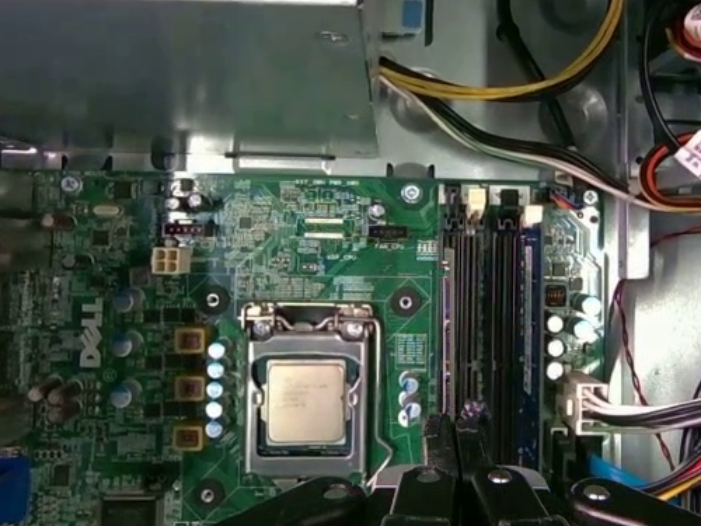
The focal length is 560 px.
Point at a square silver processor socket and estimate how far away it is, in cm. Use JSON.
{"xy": [303, 389], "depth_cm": 21.2}
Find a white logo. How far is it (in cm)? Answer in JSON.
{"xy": [91, 312], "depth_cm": 21.4}
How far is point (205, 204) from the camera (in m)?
0.22
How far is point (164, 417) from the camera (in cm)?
21.3
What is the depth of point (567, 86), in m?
0.20
